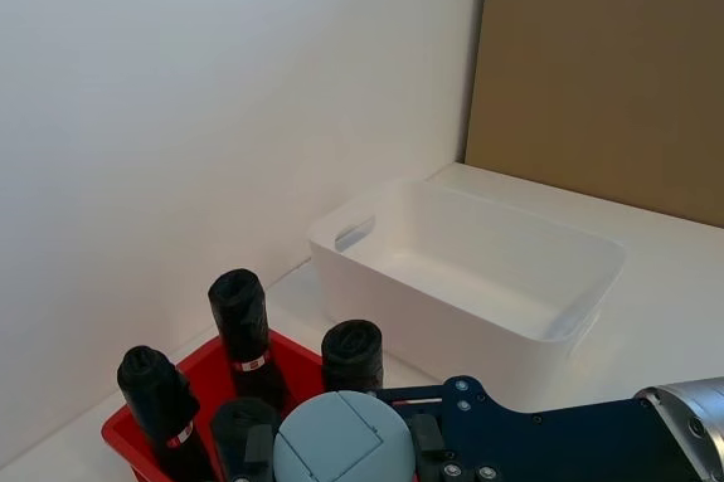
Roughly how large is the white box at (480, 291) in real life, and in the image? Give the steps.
Physical span ≈ 30.8 cm
Opposite edges: (314, 224), (583, 333)
Span in pixels = √((583 - 314)² + (333 - 224)²) = 290 px
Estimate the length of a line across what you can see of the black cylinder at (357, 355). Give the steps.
Physical span ≈ 4.2 cm
Opposite edges: (322, 355), (382, 355)
Span in pixels = 382 - 322 = 60 px
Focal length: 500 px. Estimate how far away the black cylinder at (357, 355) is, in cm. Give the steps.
Depth = focal length · physical span / span in pixels = 500 · 4.2 / 60 = 35.0 cm
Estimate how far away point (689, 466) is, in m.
0.19
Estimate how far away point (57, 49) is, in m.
0.38
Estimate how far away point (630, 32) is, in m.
0.71
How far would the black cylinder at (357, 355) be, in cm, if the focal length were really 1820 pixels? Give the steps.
Depth = focal length · physical span / span in pixels = 1820 · 4.2 / 60 = 127.4 cm
